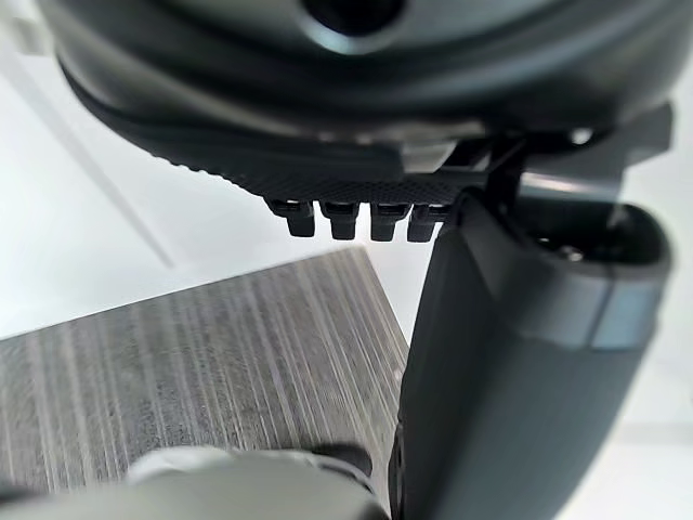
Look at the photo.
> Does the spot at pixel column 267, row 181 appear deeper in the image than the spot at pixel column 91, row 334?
nope
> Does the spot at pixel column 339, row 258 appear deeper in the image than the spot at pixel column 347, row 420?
yep
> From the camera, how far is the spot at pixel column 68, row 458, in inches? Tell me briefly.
20.6 in.
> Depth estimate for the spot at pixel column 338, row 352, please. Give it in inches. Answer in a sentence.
I'd estimate 26.5 in.
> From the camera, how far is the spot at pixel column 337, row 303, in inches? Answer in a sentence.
It's roughly 27.9 in from the lens.
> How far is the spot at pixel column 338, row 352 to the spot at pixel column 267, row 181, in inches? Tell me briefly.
Straight line: 24.7 in.
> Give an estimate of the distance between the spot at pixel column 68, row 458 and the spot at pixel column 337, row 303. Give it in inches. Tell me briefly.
Around 20.5 in, point to point.
